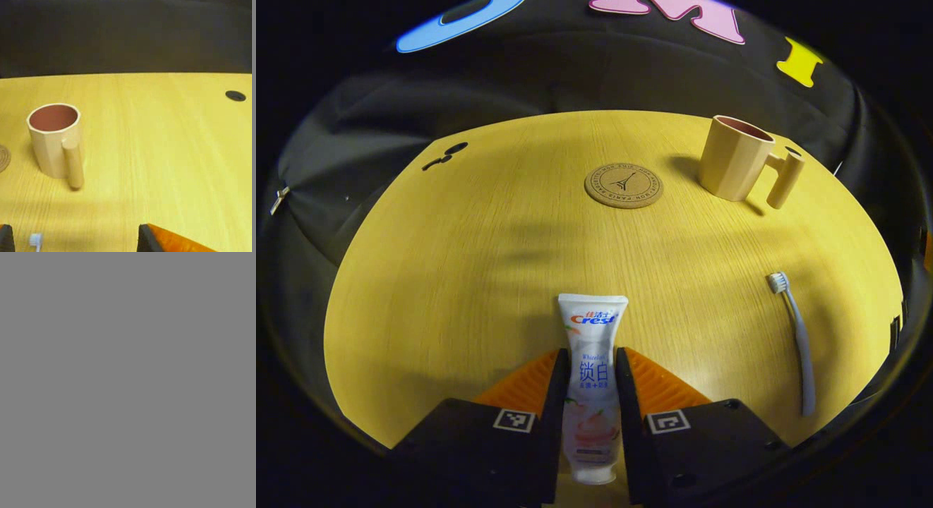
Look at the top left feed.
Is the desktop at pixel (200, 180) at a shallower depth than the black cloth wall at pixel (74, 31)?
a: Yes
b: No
a
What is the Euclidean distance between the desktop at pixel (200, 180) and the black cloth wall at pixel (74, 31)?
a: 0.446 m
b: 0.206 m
a
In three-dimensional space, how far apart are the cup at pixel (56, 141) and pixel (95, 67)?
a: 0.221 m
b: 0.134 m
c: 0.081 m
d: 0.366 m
d
